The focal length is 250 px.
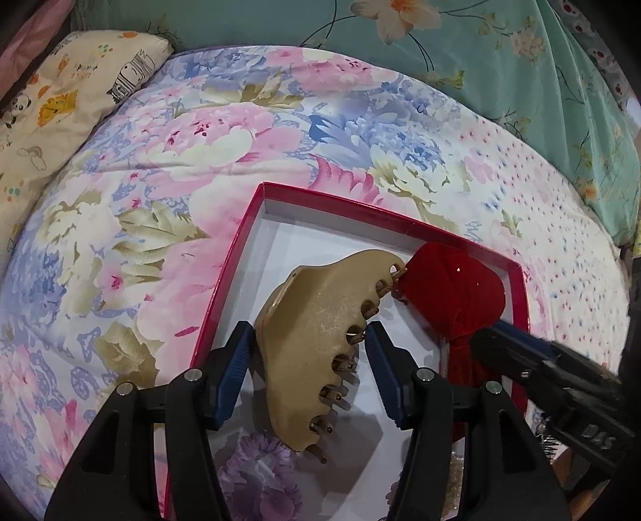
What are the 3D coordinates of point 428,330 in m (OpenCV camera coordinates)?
(0.078, 0.044, 0.143)

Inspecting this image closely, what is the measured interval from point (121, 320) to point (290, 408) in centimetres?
11.0

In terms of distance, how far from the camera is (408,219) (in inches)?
5.65

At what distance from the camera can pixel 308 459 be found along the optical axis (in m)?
0.10

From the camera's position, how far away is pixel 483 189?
221 millimetres

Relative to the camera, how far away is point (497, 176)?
9.40 inches

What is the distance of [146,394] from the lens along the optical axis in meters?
0.07

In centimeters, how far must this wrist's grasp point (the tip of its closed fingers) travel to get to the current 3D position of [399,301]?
6.2

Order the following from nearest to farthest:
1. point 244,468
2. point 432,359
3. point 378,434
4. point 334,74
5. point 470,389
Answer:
point 470,389, point 244,468, point 378,434, point 432,359, point 334,74

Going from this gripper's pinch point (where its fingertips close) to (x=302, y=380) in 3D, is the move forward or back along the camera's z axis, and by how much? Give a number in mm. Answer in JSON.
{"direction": "back", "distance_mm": 34}

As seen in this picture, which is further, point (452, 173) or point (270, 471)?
point (452, 173)

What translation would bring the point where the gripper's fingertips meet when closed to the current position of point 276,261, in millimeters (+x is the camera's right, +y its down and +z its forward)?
(-19, -35, 16)

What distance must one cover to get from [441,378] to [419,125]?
27.2cm

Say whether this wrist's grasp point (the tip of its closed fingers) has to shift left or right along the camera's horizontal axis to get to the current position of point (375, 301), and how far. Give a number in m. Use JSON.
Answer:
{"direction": "right", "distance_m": 0.033}

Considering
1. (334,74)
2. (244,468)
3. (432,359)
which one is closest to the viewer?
(244,468)

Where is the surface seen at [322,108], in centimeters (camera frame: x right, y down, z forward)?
(1.5, -16.2, 22.3)

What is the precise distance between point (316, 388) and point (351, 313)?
0.04m

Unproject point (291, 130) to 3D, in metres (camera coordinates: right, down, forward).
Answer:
(-0.015, -0.117, 0.199)

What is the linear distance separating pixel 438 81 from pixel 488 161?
12.5 cm

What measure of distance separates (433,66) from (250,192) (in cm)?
28.8

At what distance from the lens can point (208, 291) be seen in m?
0.14

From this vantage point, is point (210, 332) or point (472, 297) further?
point (472, 297)

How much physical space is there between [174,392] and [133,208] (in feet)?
0.48

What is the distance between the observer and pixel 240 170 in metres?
0.17

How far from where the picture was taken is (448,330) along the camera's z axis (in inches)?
4.97

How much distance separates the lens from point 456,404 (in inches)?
2.42

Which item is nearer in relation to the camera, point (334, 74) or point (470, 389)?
point (470, 389)
